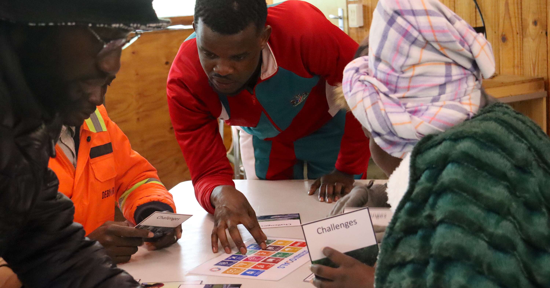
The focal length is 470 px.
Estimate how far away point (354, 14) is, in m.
3.805
